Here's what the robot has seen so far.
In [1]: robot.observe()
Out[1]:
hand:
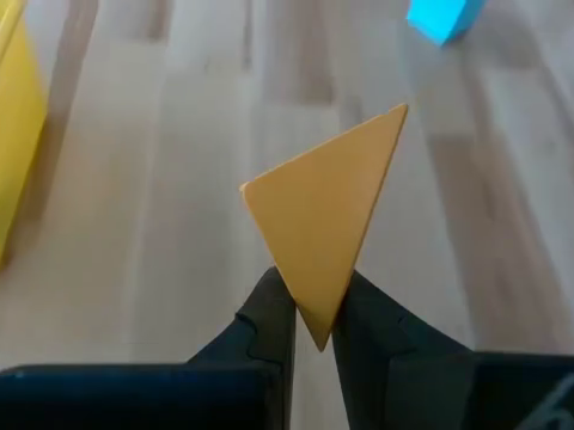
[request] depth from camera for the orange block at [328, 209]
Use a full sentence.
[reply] Looking through the camera, the orange block at [328, 209] is about 0.089 m away.
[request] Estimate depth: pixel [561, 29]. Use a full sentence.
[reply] Judging by eye, pixel [561, 29] is 0.255 m from the camera.
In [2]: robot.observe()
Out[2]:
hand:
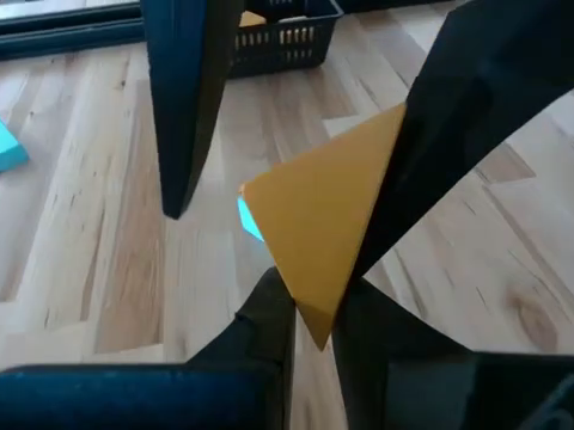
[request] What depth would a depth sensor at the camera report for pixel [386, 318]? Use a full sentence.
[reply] Relative to the camera, pixel [386, 318] sits at a depth of 0.074 m.
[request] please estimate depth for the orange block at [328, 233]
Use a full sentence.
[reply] Judging by eye, the orange block at [328, 233] is 0.087 m from the camera.
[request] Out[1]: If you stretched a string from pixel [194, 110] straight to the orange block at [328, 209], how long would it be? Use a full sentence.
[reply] The distance of pixel [194, 110] from the orange block at [328, 209] is about 0.137 m.
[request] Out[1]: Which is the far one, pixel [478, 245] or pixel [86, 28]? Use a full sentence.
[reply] Between pixel [478, 245] and pixel [86, 28], the more distant from the lens is pixel [86, 28].
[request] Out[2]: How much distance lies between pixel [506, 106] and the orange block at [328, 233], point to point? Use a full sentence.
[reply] Between pixel [506, 106] and the orange block at [328, 233], the distance is 0.044 m.
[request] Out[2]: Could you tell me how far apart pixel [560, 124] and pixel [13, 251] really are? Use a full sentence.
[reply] Measured point to point, pixel [560, 124] and pixel [13, 251] are 0.439 m apart.
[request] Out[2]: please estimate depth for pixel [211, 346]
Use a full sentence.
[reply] The camera is separated from pixel [211, 346] by 0.064 m.
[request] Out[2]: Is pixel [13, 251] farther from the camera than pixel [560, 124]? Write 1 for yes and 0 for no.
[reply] 0
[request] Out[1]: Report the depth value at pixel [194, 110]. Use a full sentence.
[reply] From where the picture was taken, pixel [194, 110] is about 0.201 m away.
